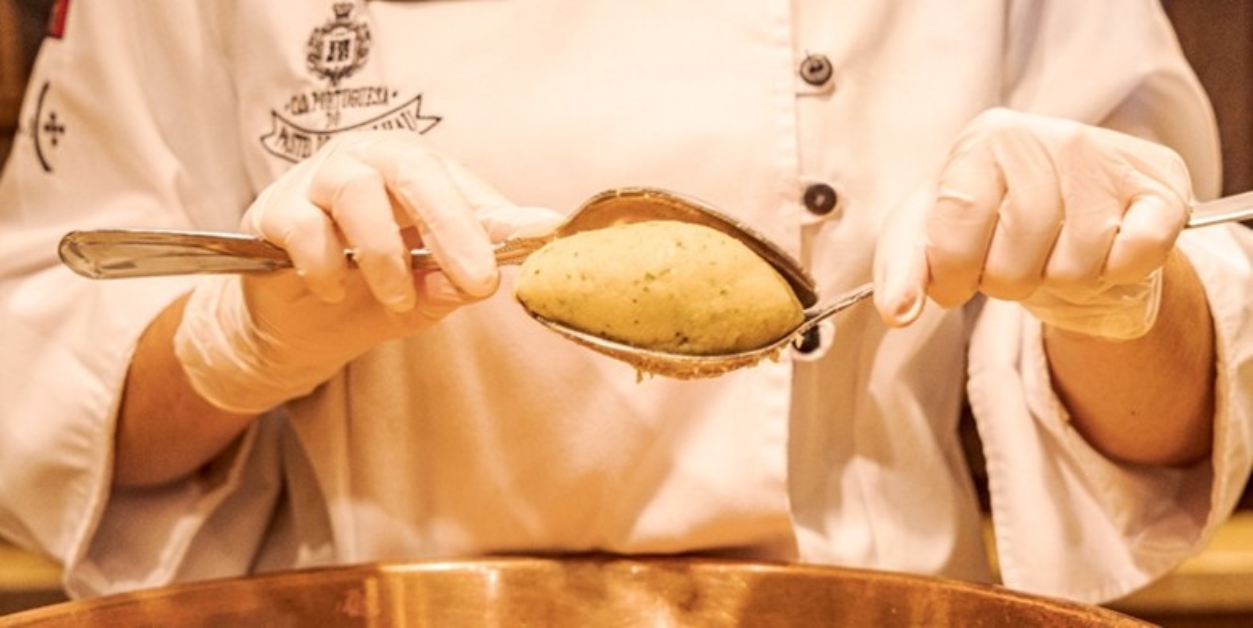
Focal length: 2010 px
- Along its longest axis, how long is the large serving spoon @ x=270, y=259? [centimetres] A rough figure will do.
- 22 cm
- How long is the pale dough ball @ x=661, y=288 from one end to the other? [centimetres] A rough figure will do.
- 9 cm
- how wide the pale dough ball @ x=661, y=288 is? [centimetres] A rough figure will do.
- 4 cm
